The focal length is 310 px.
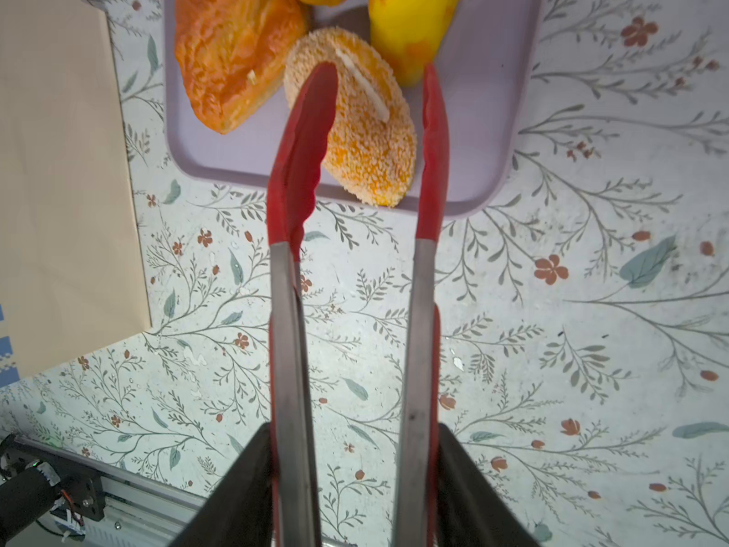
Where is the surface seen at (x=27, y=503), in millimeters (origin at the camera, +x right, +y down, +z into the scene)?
(-427, 273, 379)

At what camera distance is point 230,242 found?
0.880ft

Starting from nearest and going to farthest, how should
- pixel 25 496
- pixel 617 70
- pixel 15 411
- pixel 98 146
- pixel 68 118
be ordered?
pixel 617 70 → pixel 68 118 → pixel 98 146 → pixel 25 496 → pixel 15 411

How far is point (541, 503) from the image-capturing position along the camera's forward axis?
0.765 ft

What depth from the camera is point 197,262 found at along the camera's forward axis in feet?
0.930

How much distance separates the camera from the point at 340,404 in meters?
0.268

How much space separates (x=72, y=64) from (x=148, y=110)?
0.069m

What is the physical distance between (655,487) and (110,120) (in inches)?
20.15

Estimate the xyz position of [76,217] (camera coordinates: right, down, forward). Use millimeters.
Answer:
(-249, -45, 254)

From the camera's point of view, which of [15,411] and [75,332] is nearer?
[75,332]

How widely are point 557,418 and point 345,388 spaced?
156mm

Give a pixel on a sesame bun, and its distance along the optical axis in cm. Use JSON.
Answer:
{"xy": [370, 142], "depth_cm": 17.0}

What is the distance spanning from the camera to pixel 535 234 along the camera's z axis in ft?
0.653

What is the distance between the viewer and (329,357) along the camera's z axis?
0.857ft

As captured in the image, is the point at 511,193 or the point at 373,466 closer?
the point at 511,193

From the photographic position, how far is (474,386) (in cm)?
23.0

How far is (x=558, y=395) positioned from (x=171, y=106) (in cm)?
36.3

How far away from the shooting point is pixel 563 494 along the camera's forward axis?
227mm
